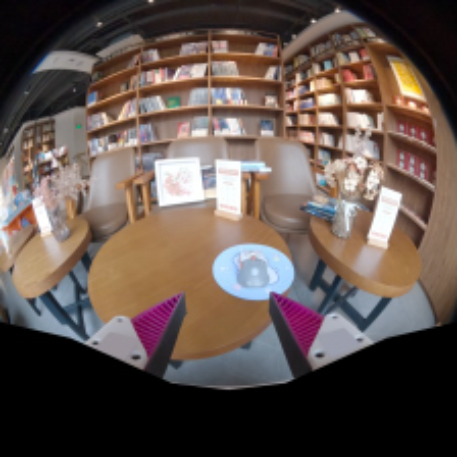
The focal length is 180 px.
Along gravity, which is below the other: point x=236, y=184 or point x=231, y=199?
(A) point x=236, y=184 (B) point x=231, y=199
B
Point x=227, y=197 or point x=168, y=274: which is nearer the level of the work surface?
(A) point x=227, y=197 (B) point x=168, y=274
B
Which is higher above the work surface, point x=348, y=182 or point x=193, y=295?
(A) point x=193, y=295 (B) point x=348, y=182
B
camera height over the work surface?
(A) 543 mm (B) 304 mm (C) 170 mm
B
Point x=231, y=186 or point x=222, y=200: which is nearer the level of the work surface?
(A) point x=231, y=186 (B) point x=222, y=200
B
